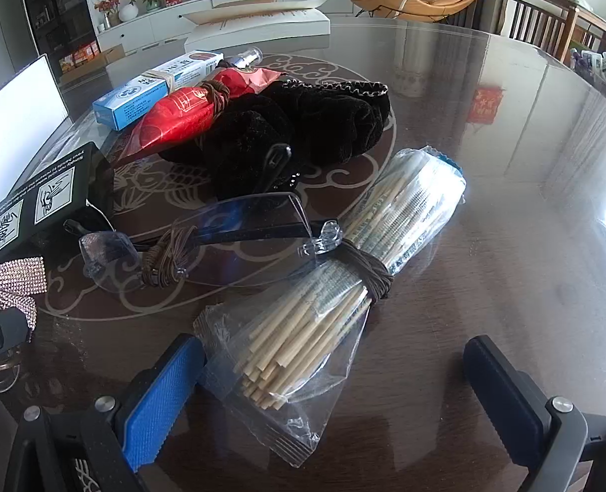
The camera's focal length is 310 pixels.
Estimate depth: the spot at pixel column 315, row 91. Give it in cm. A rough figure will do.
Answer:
around 16 cm
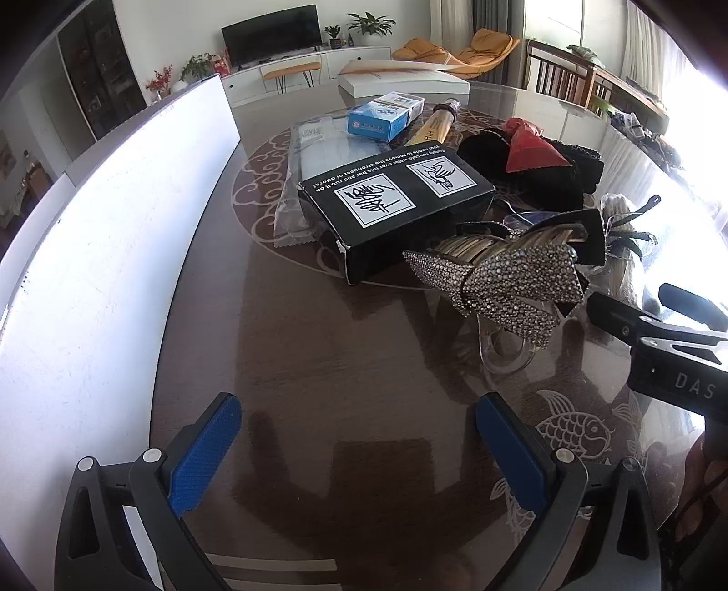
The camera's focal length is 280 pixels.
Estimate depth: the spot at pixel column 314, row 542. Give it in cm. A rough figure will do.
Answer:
around 9 cm
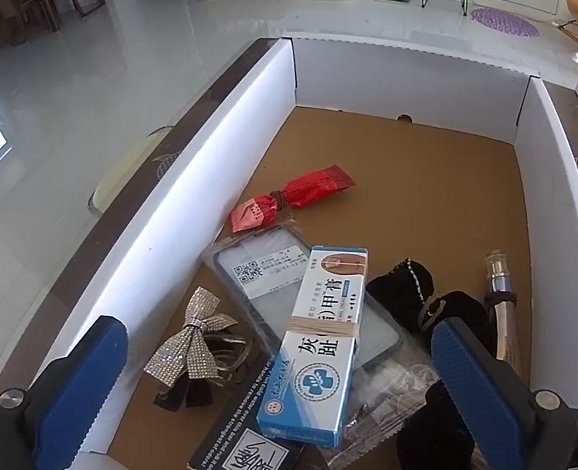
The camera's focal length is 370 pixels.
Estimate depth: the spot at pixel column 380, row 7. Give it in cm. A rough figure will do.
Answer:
around 211 cm
